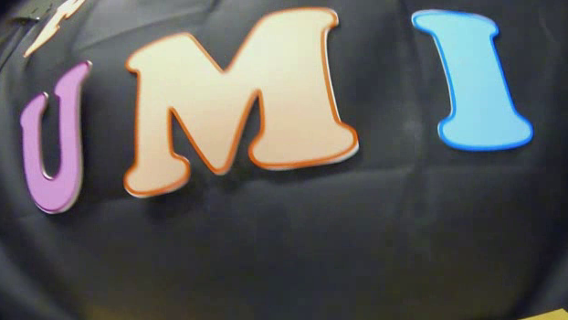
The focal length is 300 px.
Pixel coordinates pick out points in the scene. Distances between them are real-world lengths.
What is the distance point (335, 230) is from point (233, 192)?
0.516 ft

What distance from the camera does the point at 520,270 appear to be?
0.33 metres

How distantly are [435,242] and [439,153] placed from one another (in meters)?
0.15

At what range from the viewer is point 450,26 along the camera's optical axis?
0.41 m

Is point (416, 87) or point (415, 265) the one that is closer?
point (415, 265)

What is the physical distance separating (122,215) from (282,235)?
0.973 feet

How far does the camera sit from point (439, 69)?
399 millimetres

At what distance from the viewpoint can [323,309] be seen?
38.0 centimetres

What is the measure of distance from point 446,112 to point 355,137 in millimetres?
147

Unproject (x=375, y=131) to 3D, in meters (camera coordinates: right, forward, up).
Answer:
(0.125, 0.395, 0.049)

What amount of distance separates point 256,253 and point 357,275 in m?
0.15

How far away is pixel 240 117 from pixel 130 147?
0.663 feet

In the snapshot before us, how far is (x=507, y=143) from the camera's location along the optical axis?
1.181ft

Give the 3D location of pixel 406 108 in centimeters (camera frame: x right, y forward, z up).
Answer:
(17.0, 39.5, 9.3)

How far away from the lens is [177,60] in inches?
17.86

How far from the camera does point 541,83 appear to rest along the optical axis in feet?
1.20

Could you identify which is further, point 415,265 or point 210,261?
point 210,261

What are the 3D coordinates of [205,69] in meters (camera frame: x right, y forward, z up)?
(-0.132, 0.442, 0.169)

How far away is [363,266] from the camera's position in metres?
0.37

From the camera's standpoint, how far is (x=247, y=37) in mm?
447
